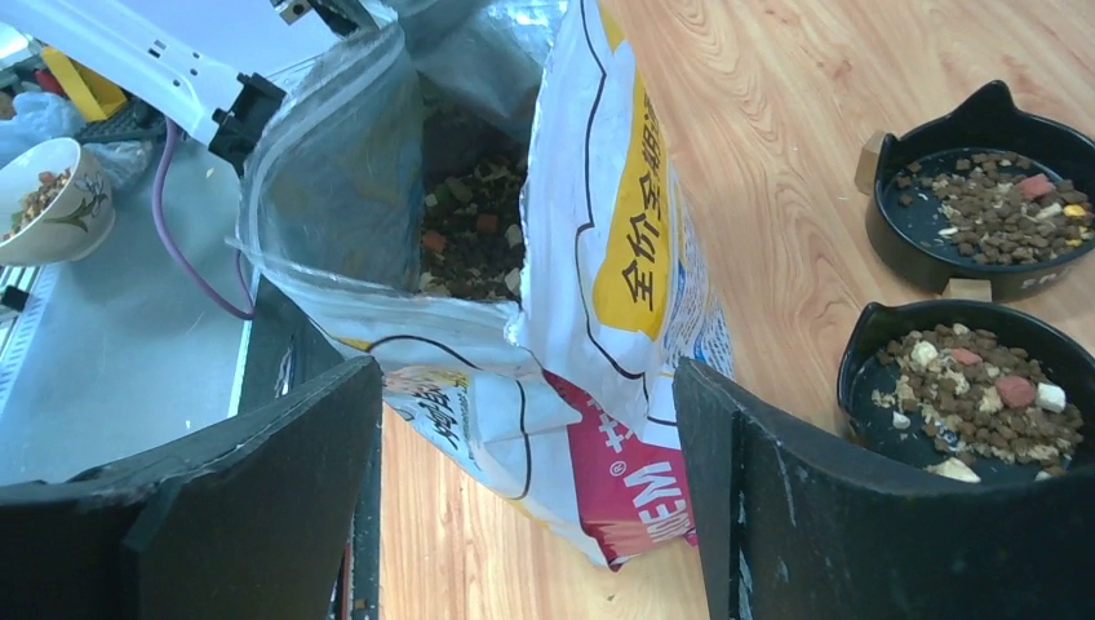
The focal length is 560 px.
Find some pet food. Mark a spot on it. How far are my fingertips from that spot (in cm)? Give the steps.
Where the fingertips would meet: pixel (519, 374), depth ≈ 14.9 cm
Pet food: pixel (991, 406), depth ≈ 30.3 cm
Forward = object depth − fingertip depth = 30.3 − 14.9 = 15.4 cm
Right of the fingertips ≈ 25.4 cm
Down from the fingertips ≈ 3.7 cm
Straight-line distance = √(forward² + right² + down²) = √(15.4² + 25.4² + 3.7²) = 29.9 cm
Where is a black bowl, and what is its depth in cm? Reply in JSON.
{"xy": [987, 125], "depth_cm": 37.7}
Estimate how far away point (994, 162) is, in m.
0.381
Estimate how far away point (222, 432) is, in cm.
9.6
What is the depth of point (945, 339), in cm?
33.2
